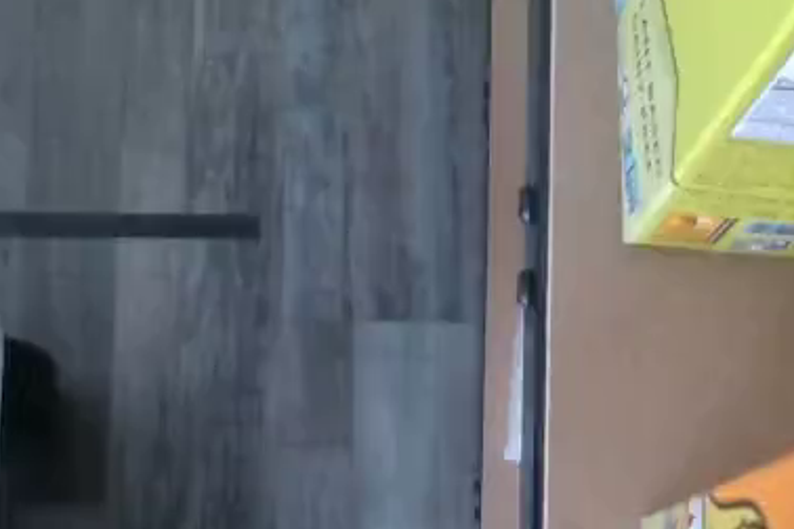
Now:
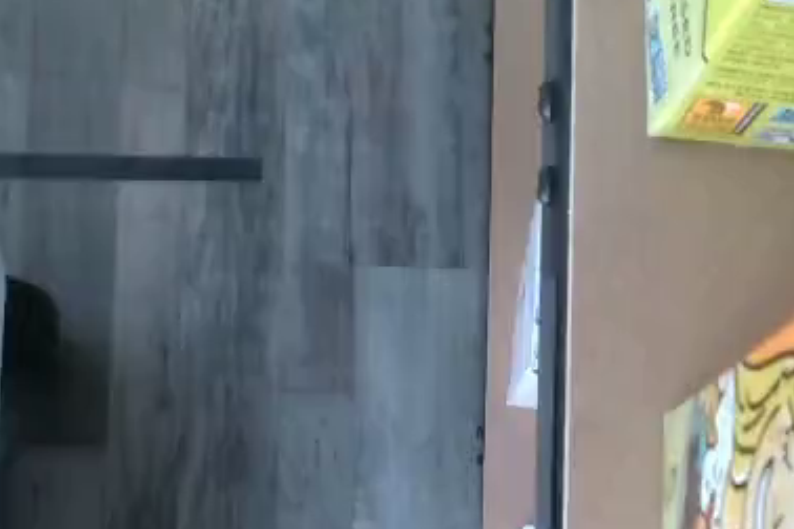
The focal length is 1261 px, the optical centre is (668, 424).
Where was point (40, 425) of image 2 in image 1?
[40, 482]
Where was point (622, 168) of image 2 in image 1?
[599, 277]
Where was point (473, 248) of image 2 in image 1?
[471, 302]
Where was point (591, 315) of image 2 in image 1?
[568, 422]
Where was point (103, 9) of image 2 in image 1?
[104, 70]
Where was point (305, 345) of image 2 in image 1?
[303, 400]
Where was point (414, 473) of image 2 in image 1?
[412, 527]
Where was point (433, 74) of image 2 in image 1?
[431, 131]
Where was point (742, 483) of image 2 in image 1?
out of view
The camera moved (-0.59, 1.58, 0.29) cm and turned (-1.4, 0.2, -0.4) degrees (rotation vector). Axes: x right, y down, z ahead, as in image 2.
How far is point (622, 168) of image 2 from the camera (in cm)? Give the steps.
Same point in image 1: (599, 277)
Lens distortion: small
Without the rotation = (599, 277) rotated by (1.4, -0.2, 0.4) degrees = (595, 245)
Parallax in y = 245 - 168 = 77 px
Pixels from centre = 245 - 424 = -179 px
Depth = (focal length * move down - pixels from centre * move ahead) / parallax = (1261 * 1.58 - (-179) * 0.29) / 77 = (1992.38 - (-51.91)) / 77 = 2044.29 / 77 = 26.5 cm
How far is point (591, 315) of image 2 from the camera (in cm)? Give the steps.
Same point in image 1: (568, 422)
Lens distortion: small
Without the rotation = (568, 422) rotated by (1.4, -0.2, 0.4) degrees = (564, 390)
Parallax in y = 390 - 315 = 75 px
Pixels from centre = 390 - 424 = -34 px
Depth = (focal length * move down - pixels from centre * move ahead) / parallax = (1261 * 1.58 - (-34) * 0.29) / 75 = (1992.38 - (-9.86)) / 75 = 2002.24 / 75 = 26.7 cm
